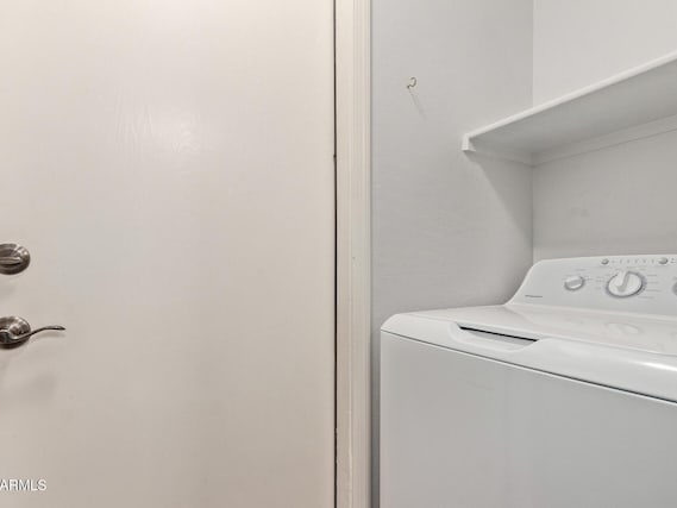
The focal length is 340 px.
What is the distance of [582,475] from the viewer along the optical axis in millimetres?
459

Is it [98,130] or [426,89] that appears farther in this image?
[426,89]

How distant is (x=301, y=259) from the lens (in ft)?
3.29

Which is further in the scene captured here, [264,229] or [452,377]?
[264,229]

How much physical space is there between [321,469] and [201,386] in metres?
0.45

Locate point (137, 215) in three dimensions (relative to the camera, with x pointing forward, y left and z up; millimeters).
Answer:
(852, 500, 95)

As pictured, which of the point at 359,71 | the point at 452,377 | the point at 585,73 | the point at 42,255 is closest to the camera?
the point at 452,377

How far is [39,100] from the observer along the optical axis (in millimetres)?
777

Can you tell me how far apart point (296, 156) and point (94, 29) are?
0.55 metres

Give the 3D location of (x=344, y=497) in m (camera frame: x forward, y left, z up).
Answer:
(0.97, -0.02, -0.70)

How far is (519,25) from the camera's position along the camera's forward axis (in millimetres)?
1241

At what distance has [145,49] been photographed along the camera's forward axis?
86cm

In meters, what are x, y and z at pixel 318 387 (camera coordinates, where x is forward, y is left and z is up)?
(1.02, 0.06, -0.40)

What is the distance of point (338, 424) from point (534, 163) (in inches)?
44.9

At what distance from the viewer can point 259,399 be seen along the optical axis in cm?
96

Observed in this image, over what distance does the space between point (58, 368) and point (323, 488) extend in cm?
78

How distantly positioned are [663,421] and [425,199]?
0.73 metres

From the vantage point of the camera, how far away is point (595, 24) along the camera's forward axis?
1111mm

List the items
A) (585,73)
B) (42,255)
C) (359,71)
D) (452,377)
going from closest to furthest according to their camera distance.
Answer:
1. (452,377)
2. (42,255)
3. (359,71)
4. (585,73)

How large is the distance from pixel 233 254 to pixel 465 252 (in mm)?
711

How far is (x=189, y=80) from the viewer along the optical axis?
2.94ft

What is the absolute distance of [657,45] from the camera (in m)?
0.96

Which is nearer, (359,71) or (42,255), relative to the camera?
(42,255)
